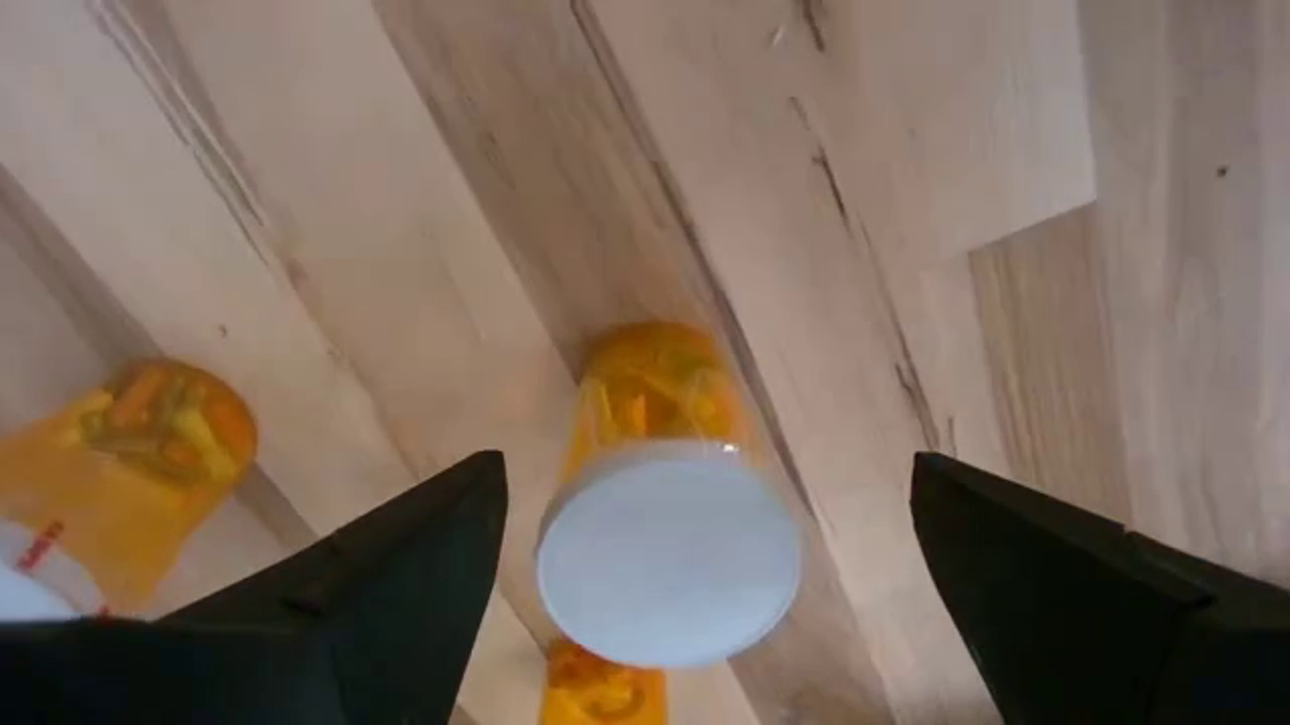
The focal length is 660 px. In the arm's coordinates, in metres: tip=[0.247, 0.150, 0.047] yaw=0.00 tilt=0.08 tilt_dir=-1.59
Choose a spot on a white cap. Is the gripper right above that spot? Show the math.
White cap: at (670, 550)
Where the gripper would land: (719, 476)
Error right in the image ≈ -0.008 m
Error up in the image ≈ -0.011 m
Image right, in the arm's axes = (cos(yaw), sin(yaw)) = (cos(0.00), sin(0.00)) = (1.000, 0.000)
Image up, in the arm's axes = (-sin(yaw), cos(yaw)) = (0.000, 1.000)
Move = error right · image right + error up · image up = -0.008 · (1.000, 0.000) + (-0.011) · (0.000, 1.000) = (-0.008, -0.011) m
New position = tip + move = (0.247, 0.150) + (-0.008, -0.011) = (0.239, 0.139) m
Length of the move = √((-0.008)² + (-0.011)²) = 0.014 m
Lined up (within 0.02 m)? 0.014 < 0.02, so yes
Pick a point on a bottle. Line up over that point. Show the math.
Bottle: at (123, 470)
Where the gripper would land: (719, 476)
Error right in the image ≈ -0.122 m
Error up in the image ≈ -0.014 m
Image right, in the arm's axes = (cos(yaw), sin(yaw)) = (cos(0.00), sin(0.00)) = (1.000, 0.000)
Image up, in the arm's axes = (-sin(yaw), cos(yaw)) = (0.000, 1.000)
Move = error right · image right + error up · image up = -0.122 · (1.000, 0.000) + (-0.014) · (0.000, 1.000) = (-0.122, -0.014) m
New position = tip + move = (0.247, 0.150) + (-0.122, -0.014) = (0.125, 0.136) m
Length of the move = √((-0.122)² + (-0.014)²) = 0.123 m
Already lined up (within 0.02 m)? 0.123 ≥ 0.02, so no
